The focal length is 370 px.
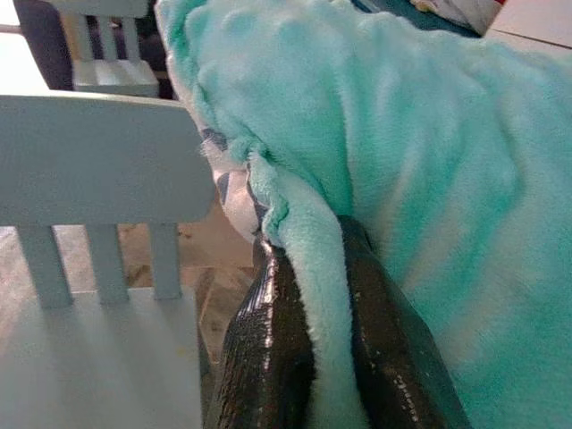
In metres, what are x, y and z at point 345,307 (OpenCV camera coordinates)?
(0.009, 0.015, 0.061)

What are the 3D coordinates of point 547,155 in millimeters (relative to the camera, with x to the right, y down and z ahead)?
(69, -16, 96)

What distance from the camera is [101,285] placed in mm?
581

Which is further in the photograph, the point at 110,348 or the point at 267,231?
the point at 110,348

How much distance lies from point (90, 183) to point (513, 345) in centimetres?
53.2

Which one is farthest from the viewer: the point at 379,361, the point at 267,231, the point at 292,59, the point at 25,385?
the point at 25,385

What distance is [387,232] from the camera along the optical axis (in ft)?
0.303

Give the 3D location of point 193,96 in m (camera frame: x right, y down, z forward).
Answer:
(-0.029, -0.036, 0.107)

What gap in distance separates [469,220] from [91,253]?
0.595 m

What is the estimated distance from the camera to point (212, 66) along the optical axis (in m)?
0.106

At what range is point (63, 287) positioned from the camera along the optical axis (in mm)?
571

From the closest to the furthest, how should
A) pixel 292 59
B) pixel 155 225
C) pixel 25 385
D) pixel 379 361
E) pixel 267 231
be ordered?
pixel 379 361 → pixel 267 231 → pixel 292 59 → pixel 25 385 → pixel 155 225

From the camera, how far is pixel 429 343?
0.063m

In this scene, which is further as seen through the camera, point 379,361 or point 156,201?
point 156,201

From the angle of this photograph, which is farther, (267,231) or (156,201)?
(156,201)

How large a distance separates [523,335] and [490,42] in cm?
10.8

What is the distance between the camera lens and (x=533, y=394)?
78 millimetres

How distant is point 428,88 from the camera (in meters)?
0.105

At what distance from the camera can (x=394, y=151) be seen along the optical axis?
0.094 m

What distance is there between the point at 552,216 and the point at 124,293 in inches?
23.95

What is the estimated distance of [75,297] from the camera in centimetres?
56.2

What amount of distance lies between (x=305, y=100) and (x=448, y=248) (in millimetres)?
52

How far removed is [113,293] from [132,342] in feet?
0.325
